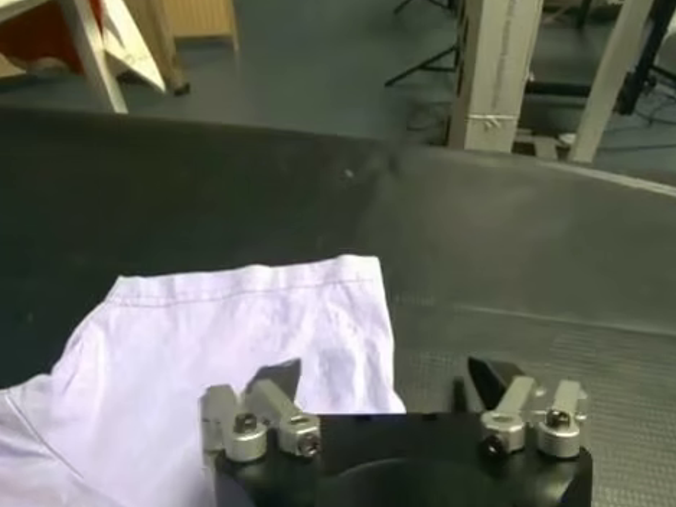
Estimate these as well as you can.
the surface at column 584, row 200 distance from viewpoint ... 31.8 cm
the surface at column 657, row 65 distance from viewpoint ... 215.1 cm
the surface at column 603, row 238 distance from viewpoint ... 29.1 cm
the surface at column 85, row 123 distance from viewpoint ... 41.6 cm
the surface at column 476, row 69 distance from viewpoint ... 100.5 cm
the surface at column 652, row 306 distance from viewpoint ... 25.3 cm
